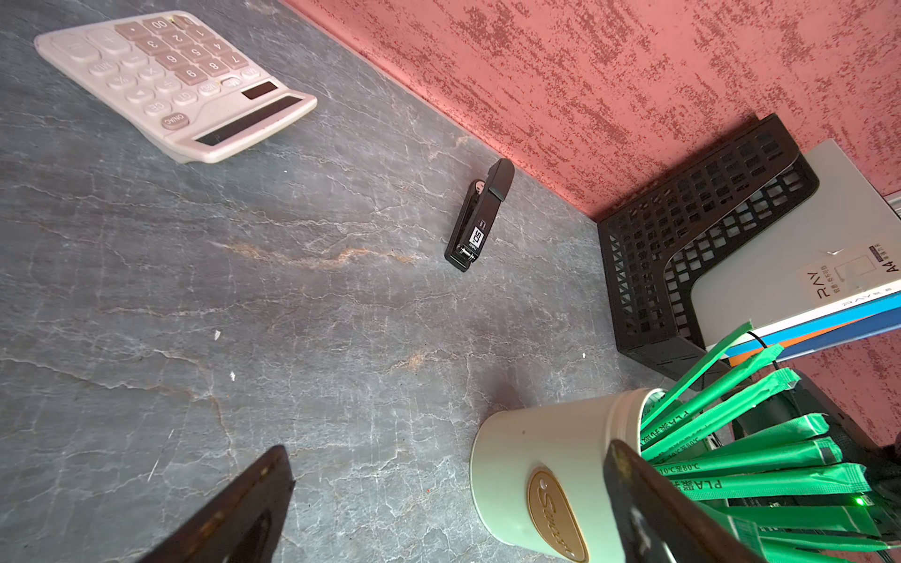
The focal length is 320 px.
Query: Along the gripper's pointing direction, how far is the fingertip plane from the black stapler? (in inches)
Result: 12.6 inches
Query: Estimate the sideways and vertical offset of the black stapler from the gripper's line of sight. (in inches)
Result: right by 1.9 inches / up by 0.1 inches
